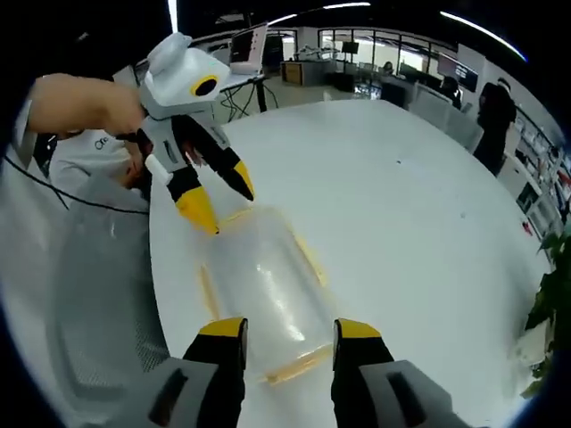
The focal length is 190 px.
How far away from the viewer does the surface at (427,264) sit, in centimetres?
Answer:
Approximately 23.8 cm.
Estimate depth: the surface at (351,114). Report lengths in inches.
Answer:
Approximately 23.3 in.
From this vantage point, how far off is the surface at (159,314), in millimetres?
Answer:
Approximately 212 mm.
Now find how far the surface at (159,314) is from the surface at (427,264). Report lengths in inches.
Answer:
Approximately 16.7 in.
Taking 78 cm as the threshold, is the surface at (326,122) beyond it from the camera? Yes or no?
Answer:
No.
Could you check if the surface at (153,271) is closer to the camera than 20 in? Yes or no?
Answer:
Yes.
